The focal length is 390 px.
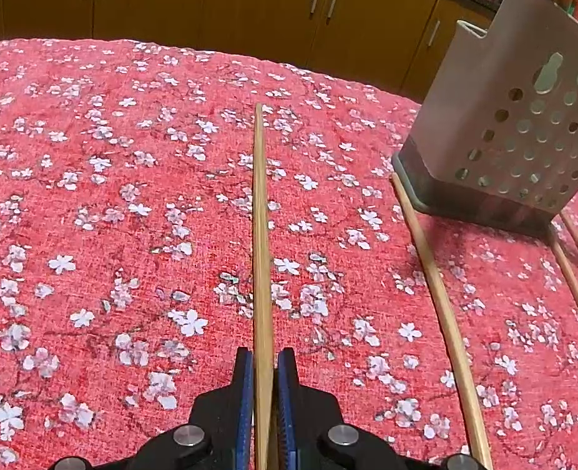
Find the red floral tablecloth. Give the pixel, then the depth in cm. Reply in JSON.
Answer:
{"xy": [15, 233], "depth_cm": 13.4}

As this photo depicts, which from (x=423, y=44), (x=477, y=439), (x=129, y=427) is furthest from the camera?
(x=423, y=44)

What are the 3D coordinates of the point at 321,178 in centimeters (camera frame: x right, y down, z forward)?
(1.8, -3.2, 21.3)

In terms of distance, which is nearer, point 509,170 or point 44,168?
point 44,168

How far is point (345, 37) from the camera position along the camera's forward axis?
1.198 meters

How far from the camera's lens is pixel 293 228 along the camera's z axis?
180mm

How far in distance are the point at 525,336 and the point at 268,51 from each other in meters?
1.266

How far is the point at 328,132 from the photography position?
0.250 m

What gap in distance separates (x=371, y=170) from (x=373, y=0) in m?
1.166

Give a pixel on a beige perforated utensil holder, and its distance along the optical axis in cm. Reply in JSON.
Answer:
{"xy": [515, 140], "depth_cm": 18.3}

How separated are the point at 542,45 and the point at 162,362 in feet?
0.689

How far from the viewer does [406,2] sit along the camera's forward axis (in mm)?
1100

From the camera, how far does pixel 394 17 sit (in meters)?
1.143

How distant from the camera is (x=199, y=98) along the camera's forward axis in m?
0.241

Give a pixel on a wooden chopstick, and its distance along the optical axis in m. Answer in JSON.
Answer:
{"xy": [261, 233], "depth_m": 0.165}

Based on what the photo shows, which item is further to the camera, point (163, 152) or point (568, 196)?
point (568, 196)

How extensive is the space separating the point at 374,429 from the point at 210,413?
2.69 inches

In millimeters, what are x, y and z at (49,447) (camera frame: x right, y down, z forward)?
(-72, 63, 86)

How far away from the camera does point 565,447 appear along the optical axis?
13.0 cm

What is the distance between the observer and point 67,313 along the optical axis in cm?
11.9
